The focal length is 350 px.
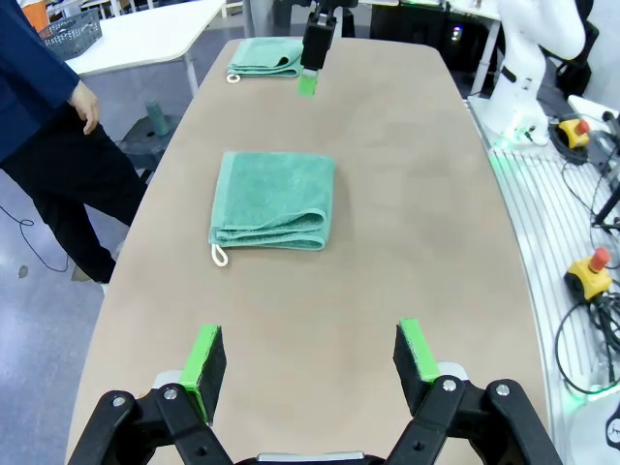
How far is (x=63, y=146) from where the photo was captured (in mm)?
731

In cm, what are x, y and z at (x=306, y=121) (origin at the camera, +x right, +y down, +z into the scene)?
(-0.4, -22.3, 63.9)

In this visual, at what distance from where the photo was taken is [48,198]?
0.899 metres

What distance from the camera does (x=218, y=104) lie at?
2.253ft

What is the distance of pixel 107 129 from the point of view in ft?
6.932

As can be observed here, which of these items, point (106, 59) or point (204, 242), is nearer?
point (204, 242)

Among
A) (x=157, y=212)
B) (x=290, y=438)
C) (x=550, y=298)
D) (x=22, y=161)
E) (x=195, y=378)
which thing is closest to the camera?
(x=195, y=378)

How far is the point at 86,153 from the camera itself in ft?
2.606

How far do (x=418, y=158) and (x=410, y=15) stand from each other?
1484mm

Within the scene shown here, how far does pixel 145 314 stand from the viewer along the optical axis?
422 mm

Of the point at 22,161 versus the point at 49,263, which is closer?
the point at 22,161

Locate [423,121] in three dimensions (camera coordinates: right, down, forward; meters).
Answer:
(0.228, -0.233, 0.645)

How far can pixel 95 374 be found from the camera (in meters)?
0.371

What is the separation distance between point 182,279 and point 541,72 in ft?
2.934

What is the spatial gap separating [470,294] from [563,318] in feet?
1.021

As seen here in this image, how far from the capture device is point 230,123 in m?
0.643

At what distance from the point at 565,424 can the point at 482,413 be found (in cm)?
58.1

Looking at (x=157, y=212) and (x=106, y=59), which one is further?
(x=106, y=59)

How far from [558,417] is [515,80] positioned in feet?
2.461

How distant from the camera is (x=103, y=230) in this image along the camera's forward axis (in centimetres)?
161.6

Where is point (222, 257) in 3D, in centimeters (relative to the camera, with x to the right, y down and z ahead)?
(-11.8, 2.4, 47.2)

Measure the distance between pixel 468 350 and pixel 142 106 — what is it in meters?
2.572

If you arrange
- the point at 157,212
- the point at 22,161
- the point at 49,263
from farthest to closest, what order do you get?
1. the point at 49,263
2. the point at 22,161
3. the point at 157,212
